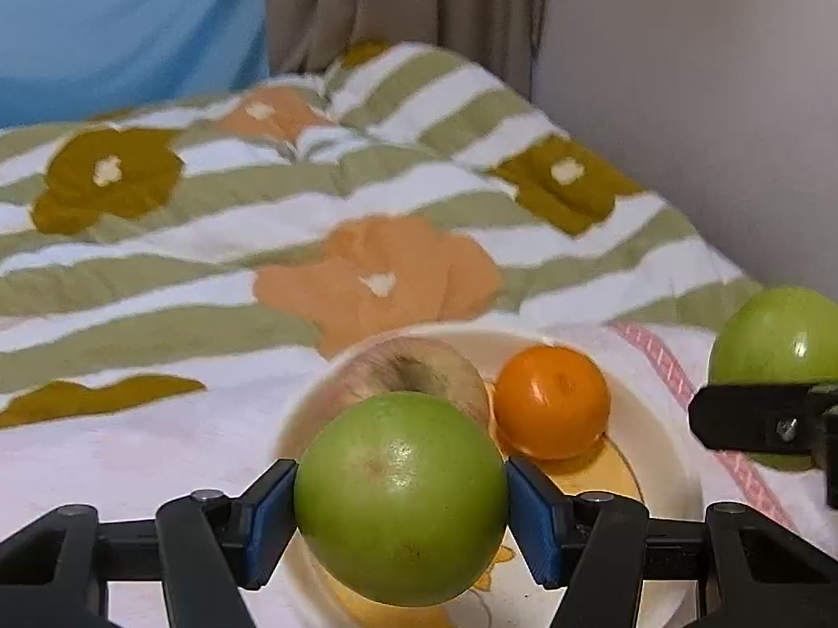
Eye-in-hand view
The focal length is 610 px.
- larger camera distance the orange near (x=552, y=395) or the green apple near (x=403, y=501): orange
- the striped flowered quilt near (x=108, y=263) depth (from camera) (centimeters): 70.1
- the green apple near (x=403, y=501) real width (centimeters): 4.8
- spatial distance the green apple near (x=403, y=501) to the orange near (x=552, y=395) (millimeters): 172
